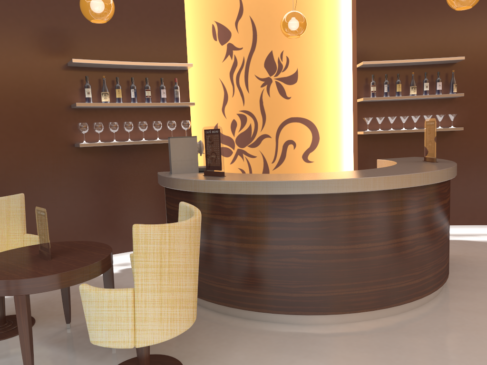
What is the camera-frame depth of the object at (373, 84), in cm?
541.0
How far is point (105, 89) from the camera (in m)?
4.598
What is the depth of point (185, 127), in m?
4.995
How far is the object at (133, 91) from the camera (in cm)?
478.1
